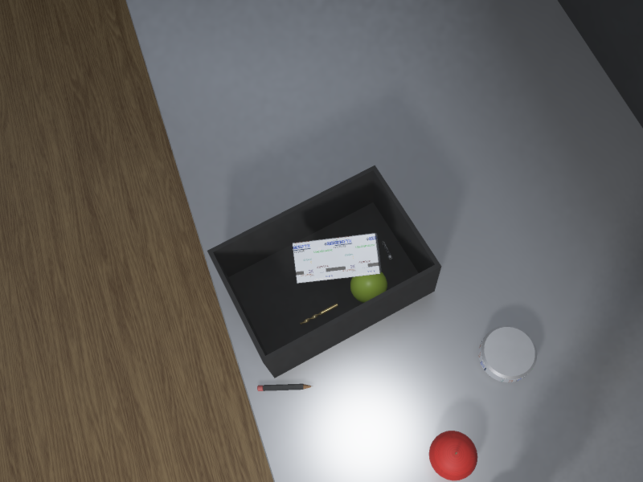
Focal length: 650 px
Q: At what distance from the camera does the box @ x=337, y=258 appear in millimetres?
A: 968
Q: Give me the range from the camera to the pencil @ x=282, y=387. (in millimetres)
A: 1028
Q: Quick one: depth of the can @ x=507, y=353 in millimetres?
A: 997
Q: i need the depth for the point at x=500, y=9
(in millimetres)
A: 1296
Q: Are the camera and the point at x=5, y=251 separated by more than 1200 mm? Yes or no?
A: yes
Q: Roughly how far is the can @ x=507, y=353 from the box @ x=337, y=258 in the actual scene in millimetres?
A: 303
